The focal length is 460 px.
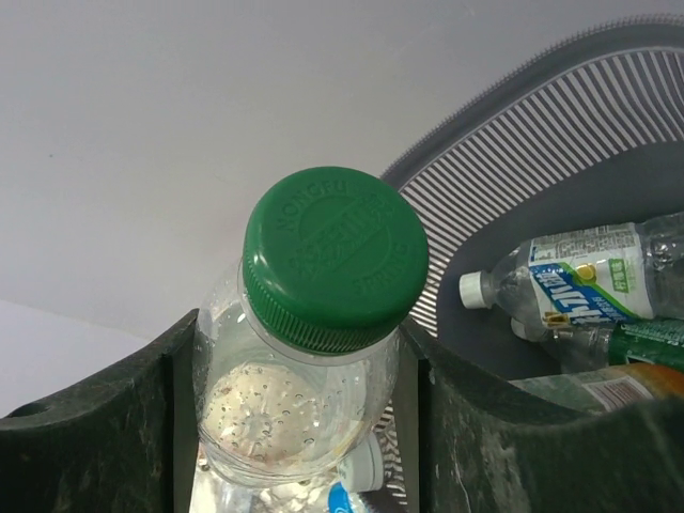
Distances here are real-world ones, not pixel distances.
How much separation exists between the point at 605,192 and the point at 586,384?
14.6 cm

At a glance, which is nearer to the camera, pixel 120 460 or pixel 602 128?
pixel 120 460

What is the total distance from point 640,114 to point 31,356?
1.059 meters

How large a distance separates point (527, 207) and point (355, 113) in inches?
7.49

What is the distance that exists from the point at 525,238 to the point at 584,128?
4.17 inches

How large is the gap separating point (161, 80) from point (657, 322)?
0.453 meters

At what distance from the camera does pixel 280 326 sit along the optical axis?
3.58 inches

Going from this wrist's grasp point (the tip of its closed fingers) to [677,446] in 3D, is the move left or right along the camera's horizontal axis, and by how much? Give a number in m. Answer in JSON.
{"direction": "right", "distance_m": 0.038}

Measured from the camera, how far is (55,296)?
2.880ft

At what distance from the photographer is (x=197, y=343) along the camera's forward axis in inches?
4.80

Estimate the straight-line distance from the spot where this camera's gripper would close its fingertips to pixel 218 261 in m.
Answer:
0.605

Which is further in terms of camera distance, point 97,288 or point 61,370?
point 61,370

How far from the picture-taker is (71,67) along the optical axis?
41.9 cm

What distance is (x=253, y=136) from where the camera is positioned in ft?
1.607

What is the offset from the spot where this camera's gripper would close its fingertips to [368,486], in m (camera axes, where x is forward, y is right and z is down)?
(0.083, 0.027, 0.096)

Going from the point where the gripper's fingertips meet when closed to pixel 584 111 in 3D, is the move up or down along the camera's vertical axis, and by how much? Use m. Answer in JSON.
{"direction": "up", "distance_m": 0.108}

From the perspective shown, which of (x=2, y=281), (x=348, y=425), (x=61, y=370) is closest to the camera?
(x=348, y=425)

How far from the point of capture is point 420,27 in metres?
0.378

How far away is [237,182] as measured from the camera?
0.557m

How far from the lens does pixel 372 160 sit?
20.35 inches

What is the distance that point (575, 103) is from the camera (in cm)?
28.7

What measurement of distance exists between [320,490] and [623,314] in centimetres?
51.6

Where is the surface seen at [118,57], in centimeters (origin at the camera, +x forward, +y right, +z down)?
(40.9, -20.3, -18.1)

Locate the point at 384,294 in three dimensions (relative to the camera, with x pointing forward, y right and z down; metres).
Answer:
(0.087, 0.008, 0.007)

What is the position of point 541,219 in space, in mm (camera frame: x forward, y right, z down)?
(371, 156, -29)

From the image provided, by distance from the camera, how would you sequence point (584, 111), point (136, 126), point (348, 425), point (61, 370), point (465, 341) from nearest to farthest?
point (348, 425) → point (584, 111) → point (465, 341) → point (136, 126) → point (61, 370)
